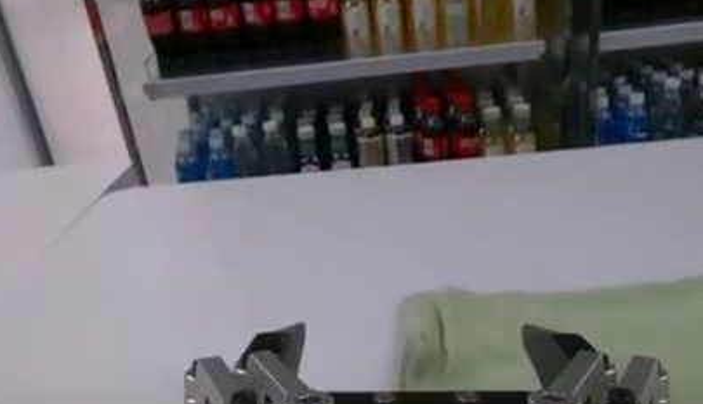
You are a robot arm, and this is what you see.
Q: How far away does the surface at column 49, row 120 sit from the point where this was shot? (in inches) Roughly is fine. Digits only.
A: 82
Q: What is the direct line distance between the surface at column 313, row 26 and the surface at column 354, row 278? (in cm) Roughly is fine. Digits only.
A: 101
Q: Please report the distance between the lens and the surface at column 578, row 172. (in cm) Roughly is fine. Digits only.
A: 46
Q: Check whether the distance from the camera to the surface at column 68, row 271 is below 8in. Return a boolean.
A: False
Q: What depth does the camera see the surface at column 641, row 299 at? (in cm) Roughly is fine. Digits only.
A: 31
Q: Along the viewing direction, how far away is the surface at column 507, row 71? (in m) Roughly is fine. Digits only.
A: 1.48
